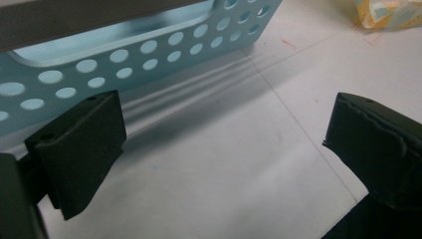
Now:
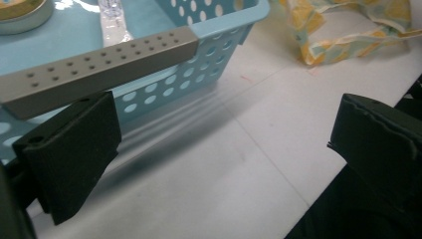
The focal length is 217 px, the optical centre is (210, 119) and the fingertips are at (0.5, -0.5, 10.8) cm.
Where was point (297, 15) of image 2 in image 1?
out of view
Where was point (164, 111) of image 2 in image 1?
[190, 73]
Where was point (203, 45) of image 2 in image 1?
out of view
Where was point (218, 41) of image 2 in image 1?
out of view
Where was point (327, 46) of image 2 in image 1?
[395, 8]
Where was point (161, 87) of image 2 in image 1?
[188, 40]
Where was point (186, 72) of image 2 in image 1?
[220, 23]
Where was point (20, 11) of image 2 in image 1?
out of view
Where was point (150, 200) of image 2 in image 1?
[167, 175]
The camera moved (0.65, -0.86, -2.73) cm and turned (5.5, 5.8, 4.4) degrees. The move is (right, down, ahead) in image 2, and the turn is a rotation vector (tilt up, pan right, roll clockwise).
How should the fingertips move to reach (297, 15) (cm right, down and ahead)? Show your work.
In image 1: out of view, so can't triangulate
Depth ≈ 21.7 cm
Right of the camera = (x - centre x) × depth / focal length = (297 - 210) × 21.7 / 217 = 8.7 cm
Down from the camera = (y - centre y) × depth / focal length = (15 - 119) × 21.7 / 217 = -10.4 cm
Offset = (right, down, depth) - fingertips = (8.7, -10.4, 21.7) - (0.5, -0.5, 10.8) = (8.2, -9.9, 10.9) cm
Is that point where the fingertips would close? no
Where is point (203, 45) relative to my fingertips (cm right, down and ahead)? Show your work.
In image 1: out of view, so can't triangulate
Depth ≈ 13.5 cm
Right of the camera = (x - centre x) × depth / focal length = (203 - 210) × 13.5 / 217 = -0.4 cm
Down from the camera = (y - centre y) × depth / focal length = (45 - 119) × 13.5 / 217 = -4.6 cm
Offset = (right, down, depth) - fingertips = (-0.4, -4.6, 13.5) - (0.5, -0.5, 10.8) = (-0.9, -4.1, 2.7) cm
Is that point where the fingertips would close? no
